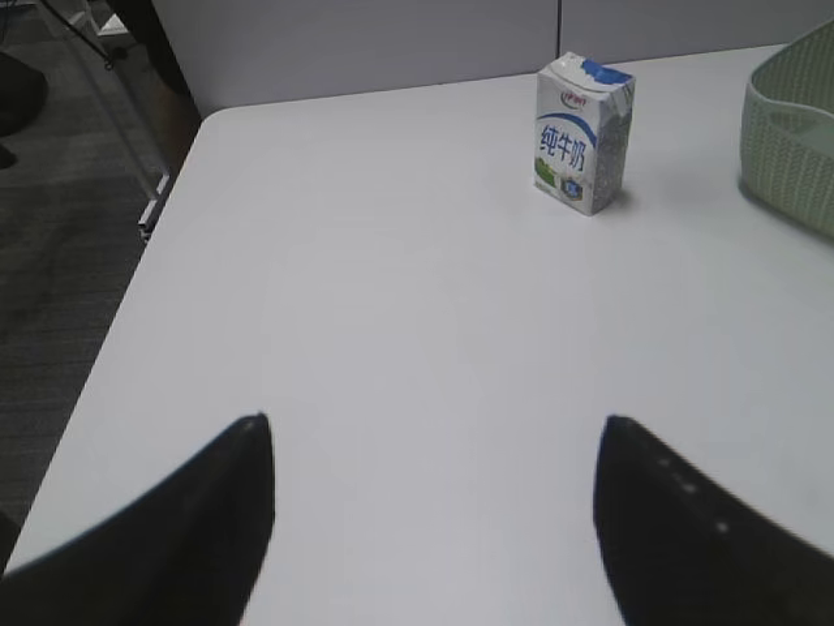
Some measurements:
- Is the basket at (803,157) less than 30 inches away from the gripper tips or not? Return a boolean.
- True
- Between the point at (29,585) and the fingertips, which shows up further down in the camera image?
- The point at (29,585)
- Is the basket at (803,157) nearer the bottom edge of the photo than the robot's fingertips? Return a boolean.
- False
